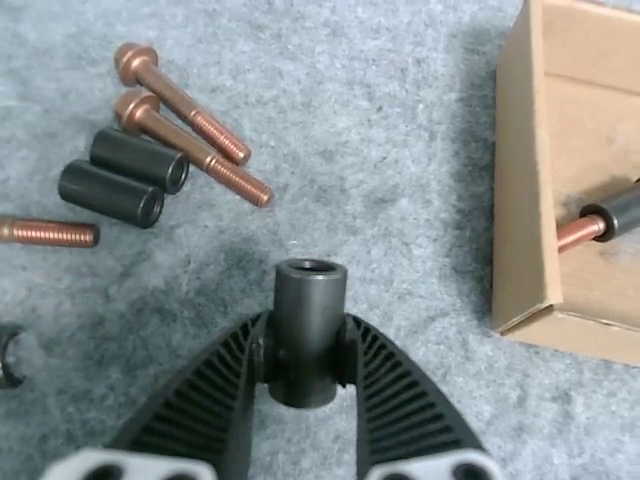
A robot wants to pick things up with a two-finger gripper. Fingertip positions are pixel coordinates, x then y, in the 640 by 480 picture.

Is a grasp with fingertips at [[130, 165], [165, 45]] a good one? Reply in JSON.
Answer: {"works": false, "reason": "finger_hits_object"}

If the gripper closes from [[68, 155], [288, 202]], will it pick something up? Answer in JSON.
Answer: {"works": true}

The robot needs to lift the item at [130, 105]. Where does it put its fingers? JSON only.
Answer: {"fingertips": [[121, 246], [195, 78]]}

